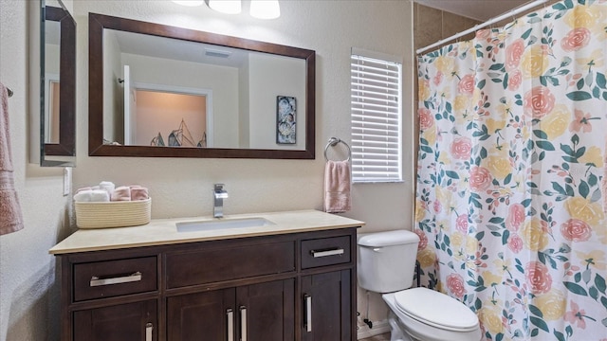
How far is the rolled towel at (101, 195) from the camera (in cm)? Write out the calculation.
Edge pixels: (90, 195), (109, 195)
Physical span ≈ 8.6 cm
Apparent span = 109 - 90 = 19 px
Focal length ≈ 310 px
Distance from the camera = focal length × physical span / apparent span = 310 × 8.6 / 19 = 140.3 cm
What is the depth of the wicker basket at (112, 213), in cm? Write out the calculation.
Edge pixels: (74, 215), (151, 212)
Physical span ≈ 34.9 cm
Apparent span = √((151 - 74)² + (215 - 212)²) = 77 px
Distance from the camera = focal length × physical span / apparent span = 310 × 34.9 / 77 = 140.5 cm
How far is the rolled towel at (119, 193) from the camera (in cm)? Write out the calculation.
Edge pixels: (111, 195), (131, 194)
Physical span ≈ 9.6 cm
Apparent span = √((131 - 111)² + (195 - 194)²) = 20 px
Distance from the camera = focal length × physical span / apparent span = 310 × 9.6 / 20 = 148.8 cm
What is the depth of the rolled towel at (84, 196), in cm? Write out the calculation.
Edge pixels: (73, 196), (91, 196)
Physical span ≈ 8.0 cm
Apparent span = 91 - 73 = 18 px
Distance from the camera = focal length × physical span / apparent span = 310 × 8.0 / 18 = 137.8 cm
